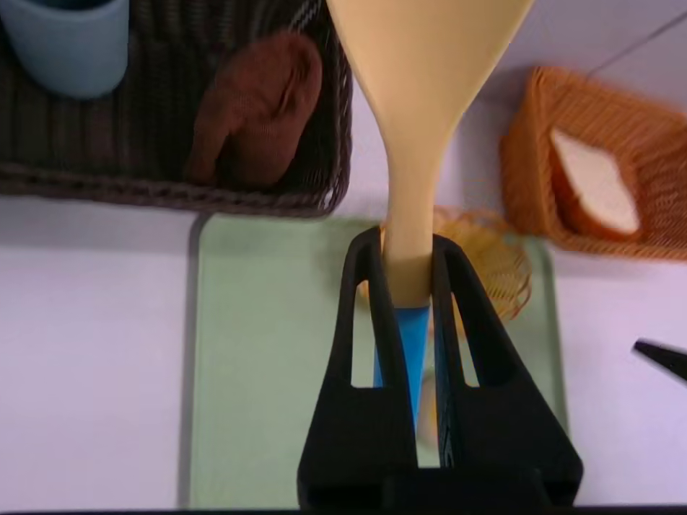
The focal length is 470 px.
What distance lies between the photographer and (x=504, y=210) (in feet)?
1.68

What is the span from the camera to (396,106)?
102mm

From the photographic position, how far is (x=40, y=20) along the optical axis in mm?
261

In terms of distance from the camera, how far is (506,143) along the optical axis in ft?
1.69

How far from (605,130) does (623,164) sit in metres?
0.08

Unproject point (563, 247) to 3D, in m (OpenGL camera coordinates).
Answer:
(0.210, 0.010, -0.432)

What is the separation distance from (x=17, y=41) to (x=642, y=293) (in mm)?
682

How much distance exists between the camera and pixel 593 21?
0.41m

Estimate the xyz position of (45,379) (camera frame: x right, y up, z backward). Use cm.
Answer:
(-20.5, -8.4, -33.0)

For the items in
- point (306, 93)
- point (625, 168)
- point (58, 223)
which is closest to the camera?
point (306, 93)

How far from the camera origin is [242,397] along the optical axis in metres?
0.37

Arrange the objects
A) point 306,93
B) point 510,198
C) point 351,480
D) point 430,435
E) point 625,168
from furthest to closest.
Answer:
point 625,168 > point 510,198 > point 430,435 > point 306,93 > point 351,480

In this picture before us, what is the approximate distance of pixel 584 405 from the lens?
504 millimetres

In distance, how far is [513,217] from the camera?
49.4 cm

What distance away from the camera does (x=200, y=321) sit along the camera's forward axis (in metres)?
0.37

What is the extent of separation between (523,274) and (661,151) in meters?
0.32

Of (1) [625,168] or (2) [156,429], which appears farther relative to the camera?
(1) [625,168]

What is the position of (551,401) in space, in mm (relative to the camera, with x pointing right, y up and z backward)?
(224, -155, -486)

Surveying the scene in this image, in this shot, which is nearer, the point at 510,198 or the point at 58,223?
the point at 58,223

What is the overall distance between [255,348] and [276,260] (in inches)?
2.99

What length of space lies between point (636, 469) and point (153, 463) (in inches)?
20.33

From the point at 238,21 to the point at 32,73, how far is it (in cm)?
15.4

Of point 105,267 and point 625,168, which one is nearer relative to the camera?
point 105,267
